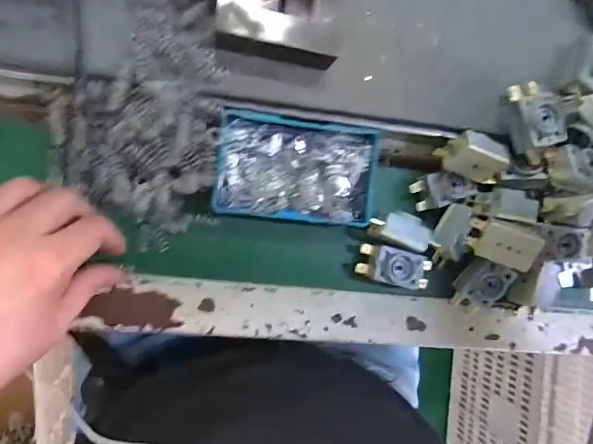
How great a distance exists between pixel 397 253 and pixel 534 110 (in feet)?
0.456

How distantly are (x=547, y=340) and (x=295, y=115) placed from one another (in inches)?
11.18

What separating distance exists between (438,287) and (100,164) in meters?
0.269

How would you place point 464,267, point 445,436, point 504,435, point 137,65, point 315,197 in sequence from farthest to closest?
point 445,436, point 504,435, point 464,267, point 315,197, point 137,65

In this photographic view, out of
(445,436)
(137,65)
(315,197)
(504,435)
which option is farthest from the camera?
(445,436)

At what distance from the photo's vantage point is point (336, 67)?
11.88 inches

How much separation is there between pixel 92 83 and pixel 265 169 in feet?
0.421

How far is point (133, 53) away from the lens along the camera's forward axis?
26.4 centimetres

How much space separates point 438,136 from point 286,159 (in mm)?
110

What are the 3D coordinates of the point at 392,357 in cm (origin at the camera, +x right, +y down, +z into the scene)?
(9.8, 13.9, 45.3)

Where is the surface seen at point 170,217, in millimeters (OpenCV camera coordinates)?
(-90, -3, 298)

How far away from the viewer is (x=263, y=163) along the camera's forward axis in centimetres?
31.3

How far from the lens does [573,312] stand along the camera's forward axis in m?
0.382

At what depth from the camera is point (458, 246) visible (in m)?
0.341

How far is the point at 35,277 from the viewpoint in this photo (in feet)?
0.678

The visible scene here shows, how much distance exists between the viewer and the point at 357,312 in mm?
342

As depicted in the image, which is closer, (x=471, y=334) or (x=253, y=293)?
(x=253, y=293)

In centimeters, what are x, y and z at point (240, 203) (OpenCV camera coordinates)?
(-4.0, -1.3, 30.5)

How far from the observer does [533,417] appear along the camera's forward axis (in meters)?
0.916

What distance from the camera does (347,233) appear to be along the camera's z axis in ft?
1.096

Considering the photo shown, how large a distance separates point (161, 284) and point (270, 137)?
5.25 inches

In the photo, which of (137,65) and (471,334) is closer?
(137,65)

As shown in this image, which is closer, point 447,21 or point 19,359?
point 19,359
